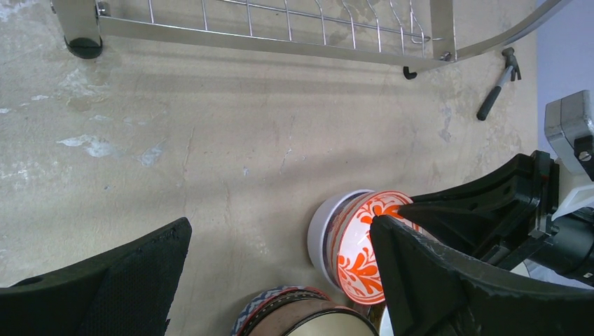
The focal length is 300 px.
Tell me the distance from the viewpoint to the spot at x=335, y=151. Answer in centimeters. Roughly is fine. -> Approx. 36 centimeters.
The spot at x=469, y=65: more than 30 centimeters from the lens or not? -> Yes.
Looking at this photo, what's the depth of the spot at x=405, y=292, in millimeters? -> Approx. 119 millimeters.
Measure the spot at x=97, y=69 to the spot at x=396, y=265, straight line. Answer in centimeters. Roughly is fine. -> Approx. 26 centimeters.
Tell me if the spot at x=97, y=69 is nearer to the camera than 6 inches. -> No.
